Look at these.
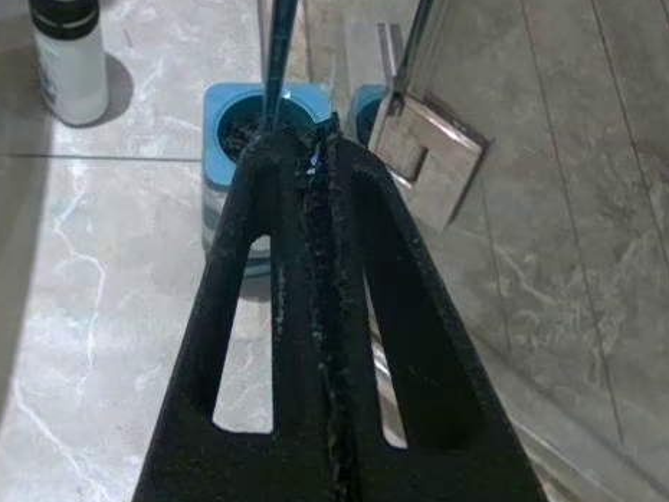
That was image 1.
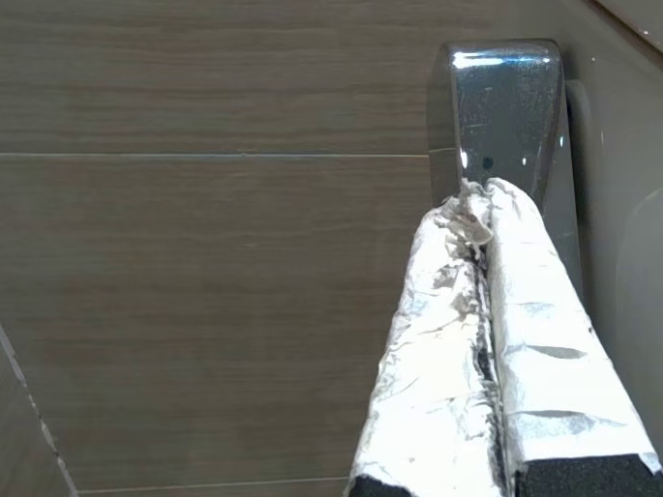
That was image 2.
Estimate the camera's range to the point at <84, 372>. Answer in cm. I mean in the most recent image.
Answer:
Approximately 53cm.
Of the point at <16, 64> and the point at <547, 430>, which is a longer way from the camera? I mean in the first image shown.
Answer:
The more distant is the point at <16, 64>.
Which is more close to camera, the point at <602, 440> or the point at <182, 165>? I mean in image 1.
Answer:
The point at <602, 440>, by the look of it.
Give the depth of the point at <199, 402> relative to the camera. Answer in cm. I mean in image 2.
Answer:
Around 55cm.
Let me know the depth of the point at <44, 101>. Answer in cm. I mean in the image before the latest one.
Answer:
Close to 86cm.
